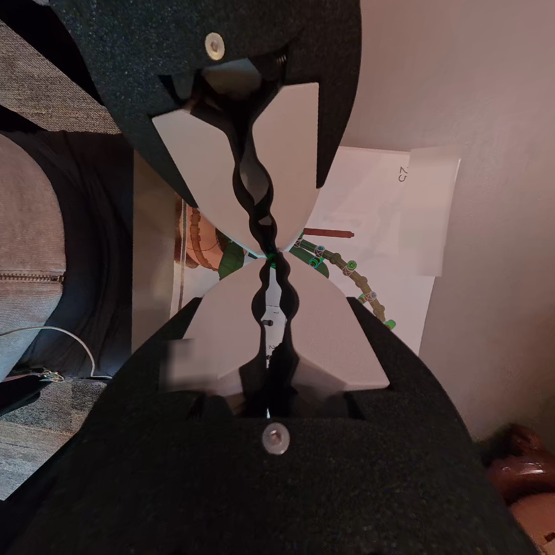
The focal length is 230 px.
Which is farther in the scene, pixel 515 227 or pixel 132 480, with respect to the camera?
pixel 515 227

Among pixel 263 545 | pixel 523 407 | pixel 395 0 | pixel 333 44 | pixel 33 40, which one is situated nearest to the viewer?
pixel 263 545

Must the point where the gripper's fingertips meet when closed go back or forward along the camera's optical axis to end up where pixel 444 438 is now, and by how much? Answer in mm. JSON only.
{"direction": "back", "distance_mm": 90}

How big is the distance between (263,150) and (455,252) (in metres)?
0.14

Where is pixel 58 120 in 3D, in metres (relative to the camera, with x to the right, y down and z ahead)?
(-0.831, -0.595, 0.882)

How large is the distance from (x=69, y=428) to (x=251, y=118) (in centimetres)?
152.5

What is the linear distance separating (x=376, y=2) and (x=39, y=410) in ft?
5.41

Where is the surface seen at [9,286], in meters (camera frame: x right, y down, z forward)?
(-0.232, 0.008, 0.202)

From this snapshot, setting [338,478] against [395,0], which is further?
[395,0]

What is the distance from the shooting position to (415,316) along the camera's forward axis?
15.7 cm

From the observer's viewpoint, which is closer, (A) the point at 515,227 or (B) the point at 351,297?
(B) the point at 351,297

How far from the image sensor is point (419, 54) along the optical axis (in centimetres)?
13.8

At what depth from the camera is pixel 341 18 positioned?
0.07 meters

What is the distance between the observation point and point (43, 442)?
1071mm

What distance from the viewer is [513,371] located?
15.5 centimetres

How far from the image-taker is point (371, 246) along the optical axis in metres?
0.15

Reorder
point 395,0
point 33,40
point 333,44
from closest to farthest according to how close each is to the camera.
point 333,44
point 395,0
point 33,40

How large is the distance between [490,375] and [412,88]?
191 millimetres

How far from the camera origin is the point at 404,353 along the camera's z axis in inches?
2.84

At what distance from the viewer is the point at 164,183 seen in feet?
0.53

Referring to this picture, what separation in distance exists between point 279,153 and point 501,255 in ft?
0.50

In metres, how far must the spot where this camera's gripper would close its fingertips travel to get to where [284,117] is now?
0.07

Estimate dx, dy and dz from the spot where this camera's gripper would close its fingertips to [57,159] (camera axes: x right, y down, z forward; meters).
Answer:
(-0.263, -0.132, 0.137)

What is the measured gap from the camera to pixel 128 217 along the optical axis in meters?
0.30

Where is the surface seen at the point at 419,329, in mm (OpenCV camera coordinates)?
(96, 36, 158)

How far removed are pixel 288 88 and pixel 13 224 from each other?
265mm

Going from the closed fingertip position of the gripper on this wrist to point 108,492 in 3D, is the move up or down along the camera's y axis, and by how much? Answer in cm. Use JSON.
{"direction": "down", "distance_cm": 4.9}
